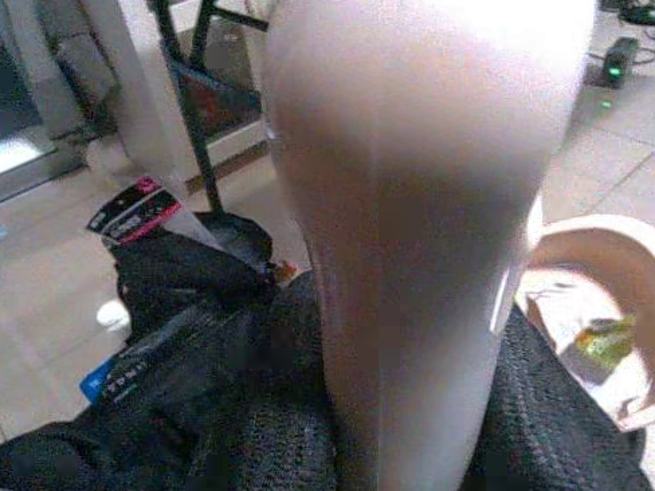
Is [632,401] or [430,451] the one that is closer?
[430,451]

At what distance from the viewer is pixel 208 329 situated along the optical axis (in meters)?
0.837

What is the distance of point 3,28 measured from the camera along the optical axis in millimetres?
1349

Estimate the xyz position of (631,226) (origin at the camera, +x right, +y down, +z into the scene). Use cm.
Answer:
(33.2, -2.1, 59.0)

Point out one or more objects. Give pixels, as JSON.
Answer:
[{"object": "cream broom handle", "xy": [430, 207]}]

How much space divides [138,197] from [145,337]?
0.720 ft

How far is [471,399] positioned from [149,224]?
2.887ft

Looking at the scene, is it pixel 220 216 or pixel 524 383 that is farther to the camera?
pixel 220 216

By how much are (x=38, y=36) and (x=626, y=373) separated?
1.402m

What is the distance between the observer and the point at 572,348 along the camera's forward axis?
2.015 ft

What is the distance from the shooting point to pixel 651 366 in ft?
1.882

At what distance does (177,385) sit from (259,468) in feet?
2.512

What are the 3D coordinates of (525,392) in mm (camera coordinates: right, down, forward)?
(22, 16, 60)

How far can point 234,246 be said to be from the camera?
1021mm

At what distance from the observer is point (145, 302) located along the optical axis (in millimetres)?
865

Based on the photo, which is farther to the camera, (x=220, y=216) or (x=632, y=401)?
(x=220, y=216)

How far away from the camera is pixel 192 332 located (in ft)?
2.709

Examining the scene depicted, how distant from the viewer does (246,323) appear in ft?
2.768
